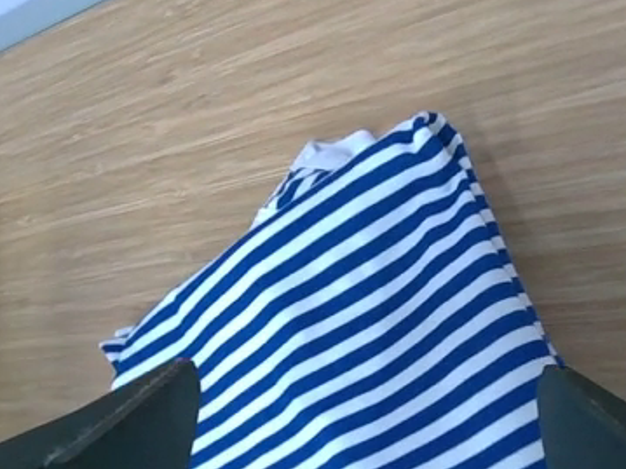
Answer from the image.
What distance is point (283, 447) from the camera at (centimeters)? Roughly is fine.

22 cm.

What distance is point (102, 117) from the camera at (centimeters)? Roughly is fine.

36 cm.

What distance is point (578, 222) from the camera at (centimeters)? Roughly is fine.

21 cm.

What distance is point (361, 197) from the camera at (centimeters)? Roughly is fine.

22 cm.

